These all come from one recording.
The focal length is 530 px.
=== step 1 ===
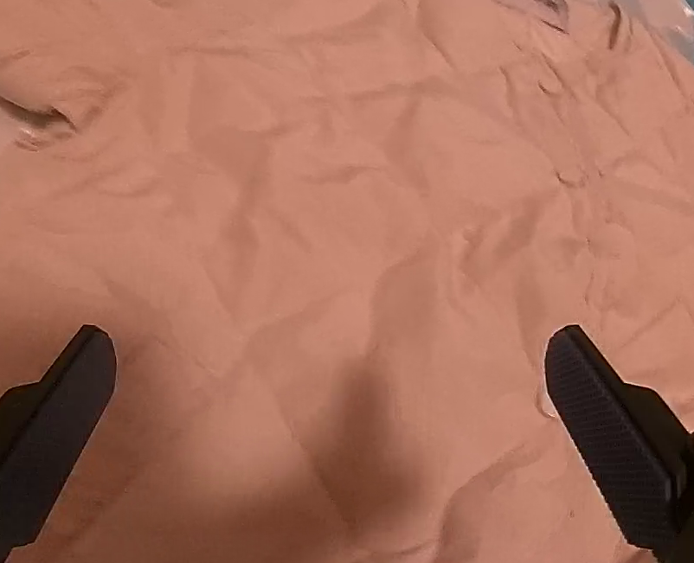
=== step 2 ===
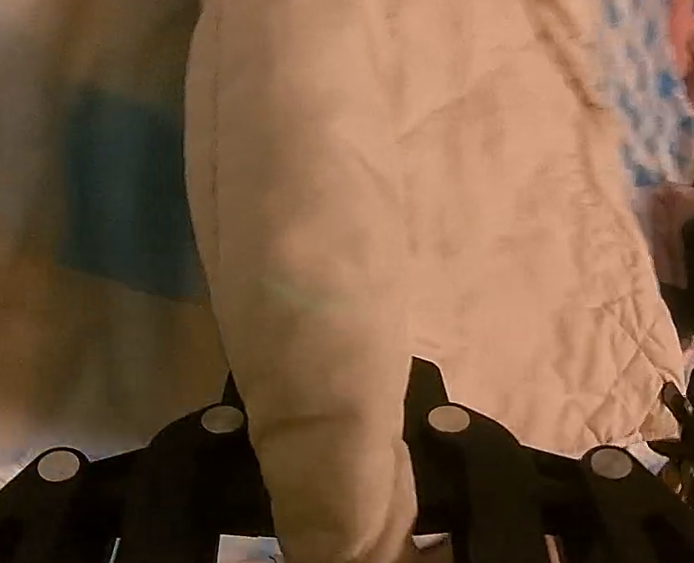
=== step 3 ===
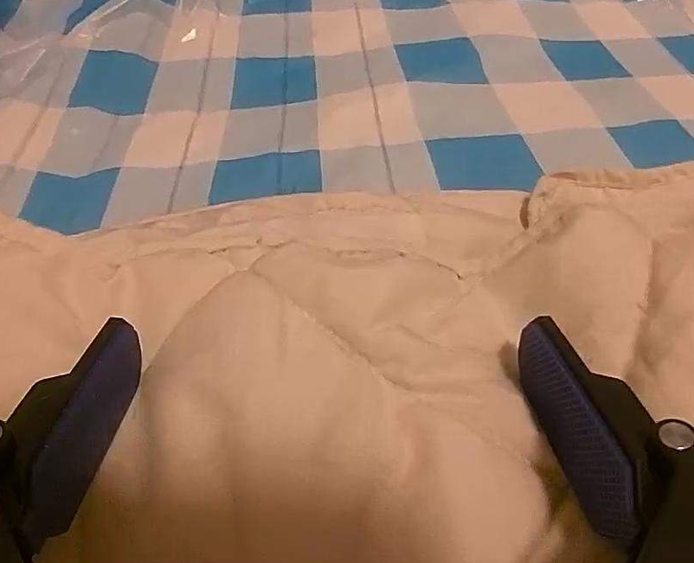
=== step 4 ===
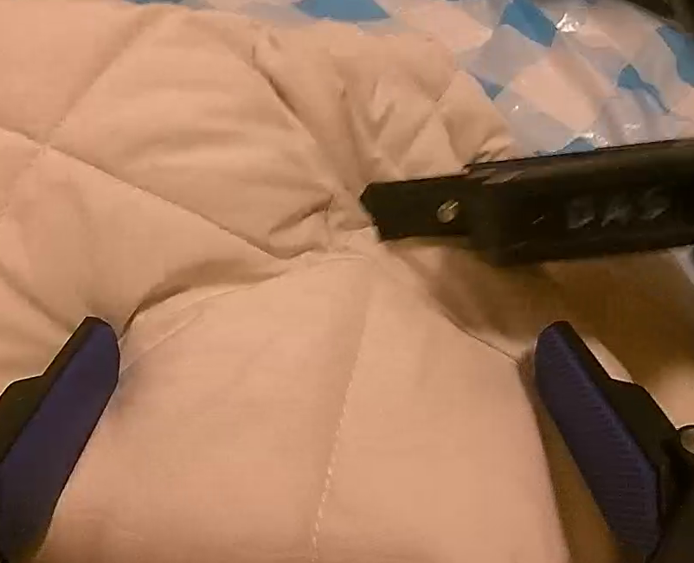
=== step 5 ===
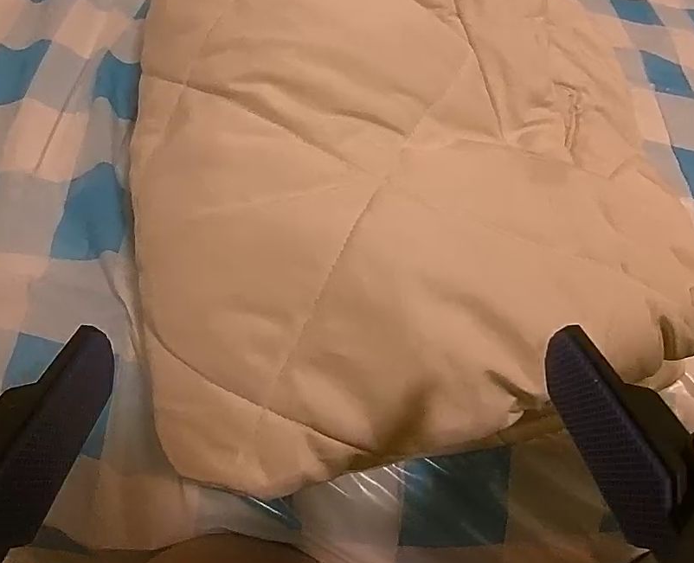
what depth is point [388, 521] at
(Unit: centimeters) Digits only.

25.0

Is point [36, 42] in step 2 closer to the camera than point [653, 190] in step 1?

Yes.

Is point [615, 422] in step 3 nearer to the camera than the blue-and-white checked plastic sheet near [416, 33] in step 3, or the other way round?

point [615, 422] in step 3

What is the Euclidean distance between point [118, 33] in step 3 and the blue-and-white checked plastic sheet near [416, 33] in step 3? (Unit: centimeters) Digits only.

21.9

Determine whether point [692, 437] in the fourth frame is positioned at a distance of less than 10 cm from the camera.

Yes.

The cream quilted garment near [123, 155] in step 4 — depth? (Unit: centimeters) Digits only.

11.0

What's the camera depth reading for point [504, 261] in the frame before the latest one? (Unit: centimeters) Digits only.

10.9

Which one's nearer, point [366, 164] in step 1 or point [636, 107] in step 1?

point [366, 164] in step 1

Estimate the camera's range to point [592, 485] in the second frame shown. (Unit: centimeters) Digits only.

8.3

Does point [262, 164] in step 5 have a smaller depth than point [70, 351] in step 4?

No.

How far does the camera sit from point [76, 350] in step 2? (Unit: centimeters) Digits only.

13.4

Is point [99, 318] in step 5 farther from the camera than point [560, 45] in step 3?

No.

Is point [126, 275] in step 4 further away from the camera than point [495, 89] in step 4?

No.

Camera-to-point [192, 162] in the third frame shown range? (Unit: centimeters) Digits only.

27.2

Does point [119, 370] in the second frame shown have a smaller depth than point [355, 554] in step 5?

Yes.

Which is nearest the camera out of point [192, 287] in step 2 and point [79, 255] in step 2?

point [79, 255] in step 2

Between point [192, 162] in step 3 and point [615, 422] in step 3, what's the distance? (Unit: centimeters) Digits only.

24.4

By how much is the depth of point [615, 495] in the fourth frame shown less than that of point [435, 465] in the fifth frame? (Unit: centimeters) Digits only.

18.0

